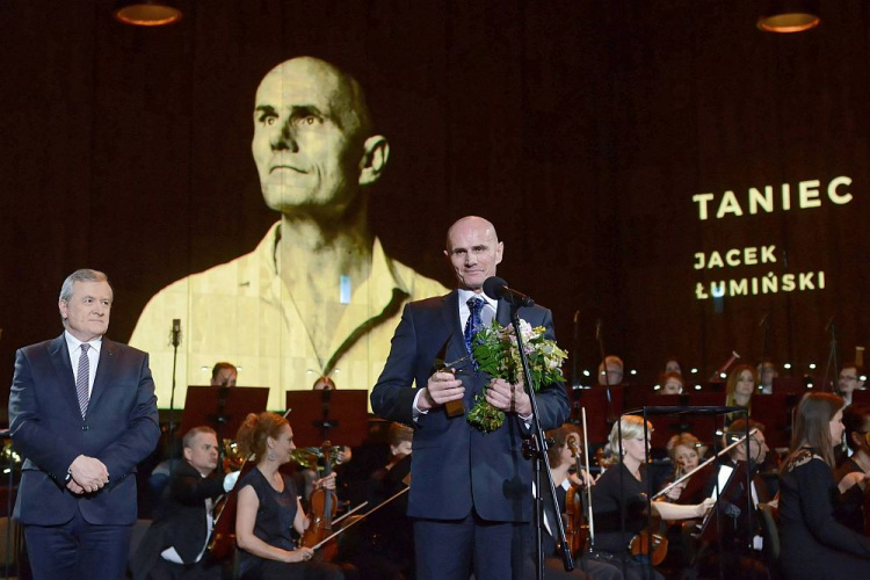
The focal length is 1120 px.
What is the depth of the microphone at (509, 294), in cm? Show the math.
Edge pixels: (488, 277), (531, 306)
Actual span across the line of sight ≈ 13.7 cm
Apparent span = √((531 - 488)² + (306 - 277)²) = 52 px
Depth = focal length × actual span / apparent span = 1120 × 13.7 / 52 = 295.1 cm
